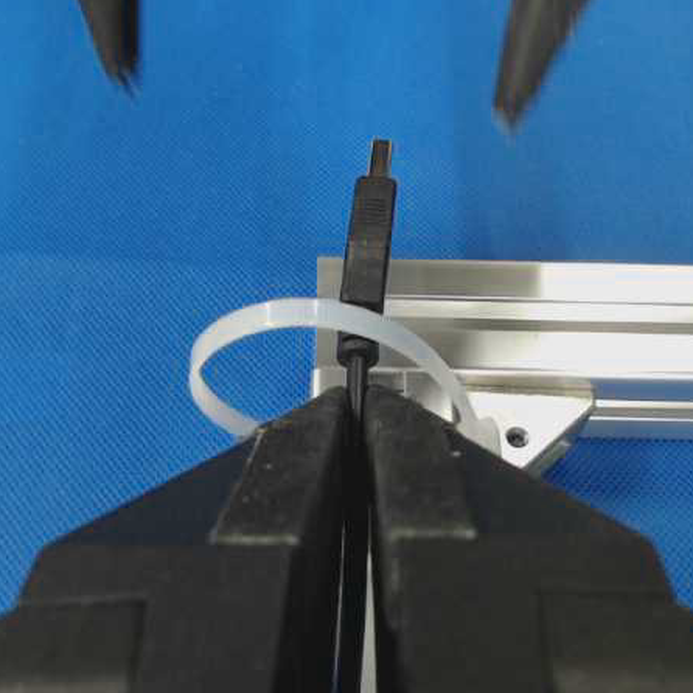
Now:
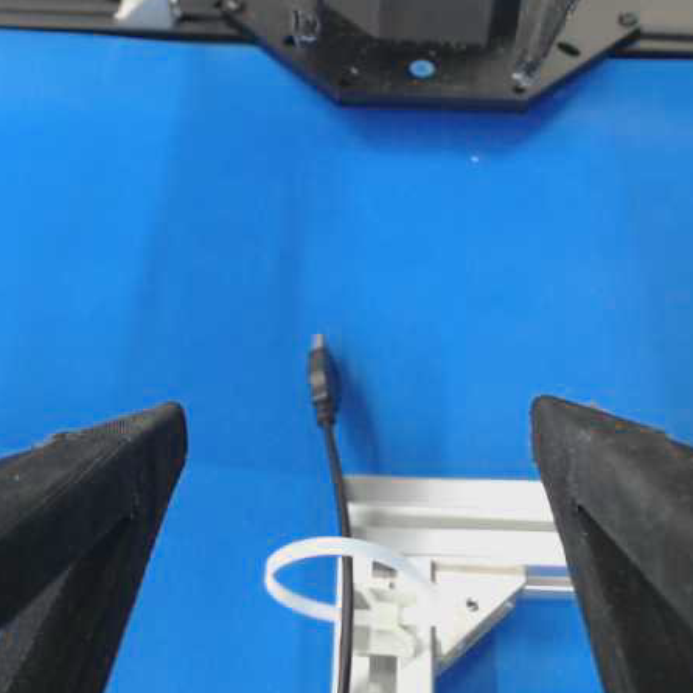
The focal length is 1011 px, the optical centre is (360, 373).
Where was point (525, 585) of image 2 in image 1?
[591, 413]
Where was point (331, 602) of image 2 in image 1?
hidden
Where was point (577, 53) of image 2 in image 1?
out of view
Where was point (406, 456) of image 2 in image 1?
[409, 249]
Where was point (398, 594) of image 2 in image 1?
hidden
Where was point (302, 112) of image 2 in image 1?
out of view
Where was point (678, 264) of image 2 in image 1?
out of view
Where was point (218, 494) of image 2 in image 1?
[140, 302]
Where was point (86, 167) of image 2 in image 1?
out of view
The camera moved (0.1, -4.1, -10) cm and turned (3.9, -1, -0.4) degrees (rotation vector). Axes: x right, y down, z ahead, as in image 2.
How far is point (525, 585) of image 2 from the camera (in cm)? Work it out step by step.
Match in image 1: (591, 413)
Lens distortion: small
With the camera's turn undone = (591, 413) rotated by (-3.9, 1, 0.4) degrees = (610, 484)
Parallax in y = 484 - 585 = -101 px
Pixels from centre = 484 - 373 = 111 px
Depth = (focal length · move down - pixels from centre · move ahead) / parallax = (1011 · (-4.1) - 111 · (-10)) / (-101) = (-4145.1 - (-1110)) / (-101) = -3035.1 / (-101) = 30.1 cm
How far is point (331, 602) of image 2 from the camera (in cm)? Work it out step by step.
Match in image 1: hidden, so can't triangulate
Depth ≈ 31.7 cm
